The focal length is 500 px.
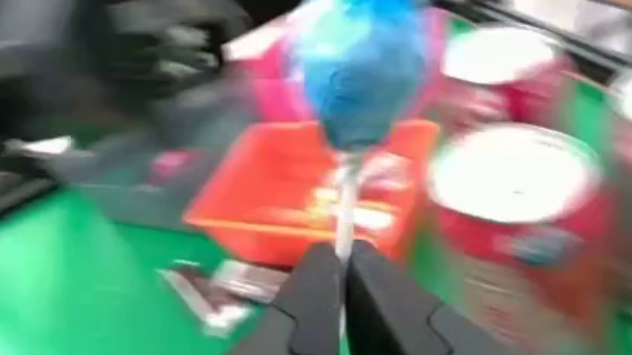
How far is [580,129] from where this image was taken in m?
0.382

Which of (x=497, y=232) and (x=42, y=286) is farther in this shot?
(x=42, y=286)

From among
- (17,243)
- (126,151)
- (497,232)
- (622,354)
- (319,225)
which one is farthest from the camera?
(17,243)

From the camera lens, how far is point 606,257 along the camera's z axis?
19.8 centimetres

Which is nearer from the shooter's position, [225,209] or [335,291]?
[335,291]

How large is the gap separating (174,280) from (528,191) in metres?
0.300

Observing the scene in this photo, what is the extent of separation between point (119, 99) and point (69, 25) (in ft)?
0.093

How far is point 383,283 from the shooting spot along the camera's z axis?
0.082 meters

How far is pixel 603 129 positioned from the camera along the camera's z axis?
37.3 cm

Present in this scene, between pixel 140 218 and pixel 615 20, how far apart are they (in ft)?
1.592

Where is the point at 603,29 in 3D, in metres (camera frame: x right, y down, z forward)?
(0.264, -0.136, 0.474)

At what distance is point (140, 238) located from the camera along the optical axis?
18.72 inches

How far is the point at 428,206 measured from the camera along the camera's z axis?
1.212ft

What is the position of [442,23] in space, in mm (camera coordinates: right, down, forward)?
(143, -176, 585)

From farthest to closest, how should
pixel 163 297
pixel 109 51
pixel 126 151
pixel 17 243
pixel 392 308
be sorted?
pixel 17 243 → pixel 126 151 → pixel 163 297 → pixel 109 51 → pixel 392 308

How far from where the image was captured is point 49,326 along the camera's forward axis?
16.64 inches

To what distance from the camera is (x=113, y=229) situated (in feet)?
1.667

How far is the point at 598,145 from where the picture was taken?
14.30 inches

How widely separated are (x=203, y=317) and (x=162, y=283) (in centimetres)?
7.3

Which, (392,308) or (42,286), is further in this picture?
(42,286)

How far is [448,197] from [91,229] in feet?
1.437

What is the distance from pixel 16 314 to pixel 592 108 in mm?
533

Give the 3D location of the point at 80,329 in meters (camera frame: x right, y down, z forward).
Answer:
(-0.198, 0.127, 0.405)
